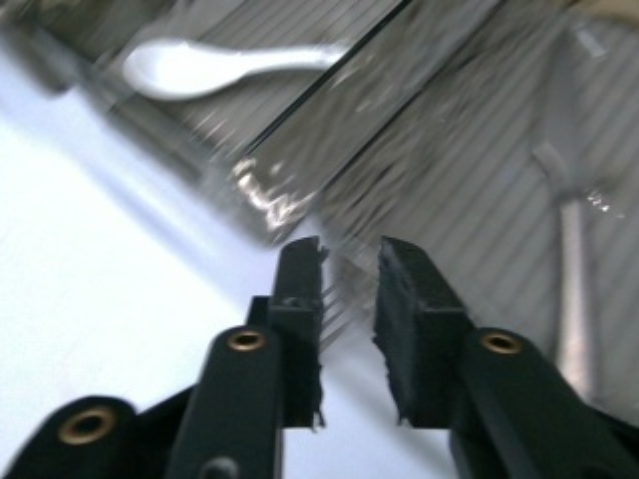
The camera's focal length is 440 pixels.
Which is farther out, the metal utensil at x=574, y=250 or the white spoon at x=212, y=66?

The white spoon

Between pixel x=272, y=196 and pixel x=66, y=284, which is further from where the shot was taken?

Pixel x=66, y=284

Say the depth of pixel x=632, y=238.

Around 8.1 in

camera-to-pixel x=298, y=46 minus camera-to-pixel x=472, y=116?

Around 1.5 in

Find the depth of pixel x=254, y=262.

Around 8.5 in

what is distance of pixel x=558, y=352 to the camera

Around 7.4 in

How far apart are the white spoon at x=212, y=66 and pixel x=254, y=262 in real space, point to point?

Around 5.1 in

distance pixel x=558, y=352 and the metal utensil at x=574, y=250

Around 1.9 in

